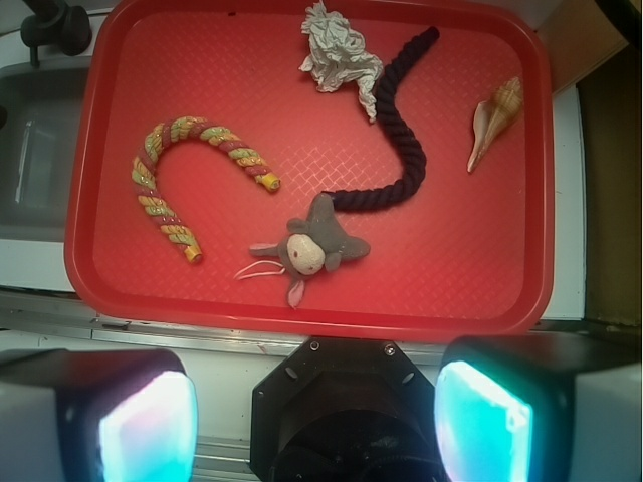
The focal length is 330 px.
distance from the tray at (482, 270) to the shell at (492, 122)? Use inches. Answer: 5.0
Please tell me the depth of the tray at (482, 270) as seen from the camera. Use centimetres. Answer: 28.2
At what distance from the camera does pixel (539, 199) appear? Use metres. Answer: 0.275
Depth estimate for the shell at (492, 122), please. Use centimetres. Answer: 27.0
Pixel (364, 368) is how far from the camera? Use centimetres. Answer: 25.4
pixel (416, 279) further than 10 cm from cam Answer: yep
